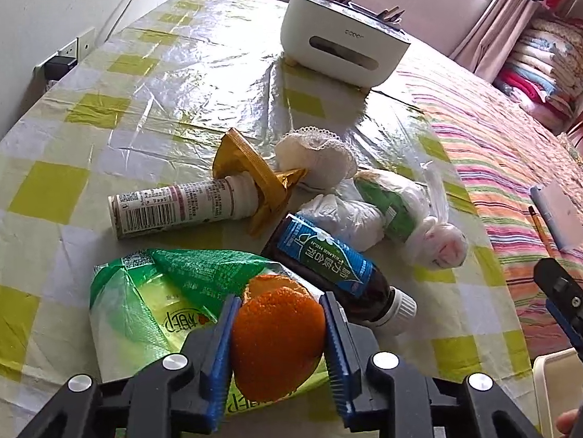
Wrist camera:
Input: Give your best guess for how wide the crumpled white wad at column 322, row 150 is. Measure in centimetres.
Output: Around 4.1 centimetres.
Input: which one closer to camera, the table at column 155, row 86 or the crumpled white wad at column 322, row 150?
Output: The crumpled white wad.
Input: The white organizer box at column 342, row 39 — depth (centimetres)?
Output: Around 41.5 centimetres.
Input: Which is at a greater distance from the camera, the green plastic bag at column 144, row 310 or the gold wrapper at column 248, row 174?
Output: The gold wrapper.
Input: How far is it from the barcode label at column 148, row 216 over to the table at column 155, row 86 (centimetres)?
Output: Around 21.0 centimetres.
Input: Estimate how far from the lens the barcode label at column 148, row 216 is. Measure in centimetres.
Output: Around 19.0 centimetres.
